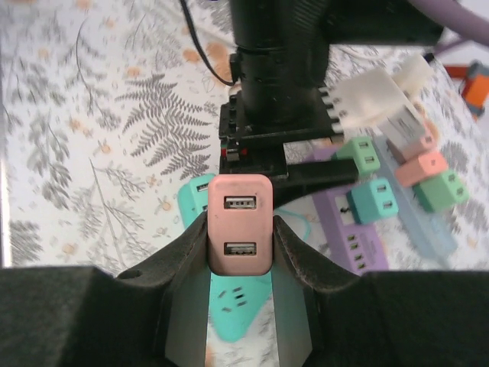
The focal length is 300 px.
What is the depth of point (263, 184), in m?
0.115
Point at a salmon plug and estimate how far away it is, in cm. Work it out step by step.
Position in the image: (422, 168)
Edges: (416, 158), (425, 179)
Apparent span = sqrt((425 - 416)^2 + (179 - 158)^2) = 23 px
Actual span: about 2.7 cm
Distance from the camera = focal length * actual span / apparent span = 300 * 2.7 / 23 = 35.2 cm
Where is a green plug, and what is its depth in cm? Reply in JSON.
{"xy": [442, 191], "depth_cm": 35.8}
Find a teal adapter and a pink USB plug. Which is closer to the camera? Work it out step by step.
Teal adapter: at (374, 200), depth: about 30.7 cm
Pink USB plug: at (241, 225), depth: about 11.5 cm
Comparison: 11.5 < 30.7
Closer: pink USB plug
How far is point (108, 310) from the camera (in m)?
0.032
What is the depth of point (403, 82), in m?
0.229
